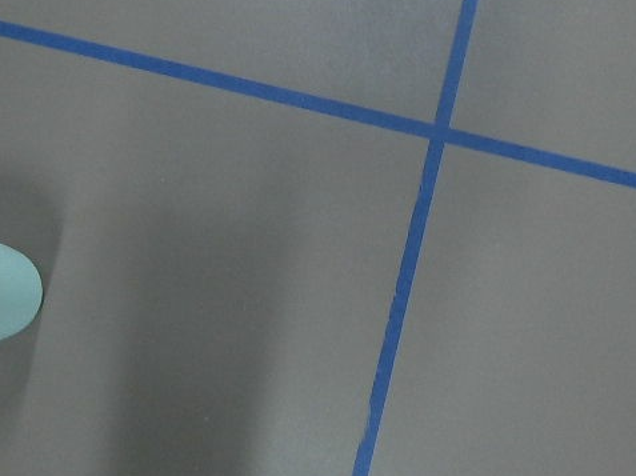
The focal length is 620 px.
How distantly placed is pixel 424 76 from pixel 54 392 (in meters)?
0.318

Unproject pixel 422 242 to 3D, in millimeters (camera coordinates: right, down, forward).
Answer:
(69, 3, 404)

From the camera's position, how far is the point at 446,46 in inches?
16.35

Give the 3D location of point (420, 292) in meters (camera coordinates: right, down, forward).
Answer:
(0.067, 0.036, 0.401)

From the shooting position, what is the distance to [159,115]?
41.2 cm

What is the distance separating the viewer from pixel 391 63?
1.359 feet

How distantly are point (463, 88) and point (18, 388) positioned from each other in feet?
1.151

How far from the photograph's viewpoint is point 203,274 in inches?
15.85

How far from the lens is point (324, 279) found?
0.402 metres

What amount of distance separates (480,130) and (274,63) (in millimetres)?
145

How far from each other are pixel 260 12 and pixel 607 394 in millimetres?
341

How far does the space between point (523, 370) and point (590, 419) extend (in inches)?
2.11

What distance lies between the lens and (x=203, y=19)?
41.7cm

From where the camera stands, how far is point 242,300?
0.401m

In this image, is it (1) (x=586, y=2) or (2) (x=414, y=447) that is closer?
(2) (x=414, y=447)

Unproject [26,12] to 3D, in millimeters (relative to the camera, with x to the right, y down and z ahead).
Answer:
(-195, -150, 418)

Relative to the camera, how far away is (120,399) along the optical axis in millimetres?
396

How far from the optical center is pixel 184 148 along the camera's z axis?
0.410 metres

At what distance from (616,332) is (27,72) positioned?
1.395ft
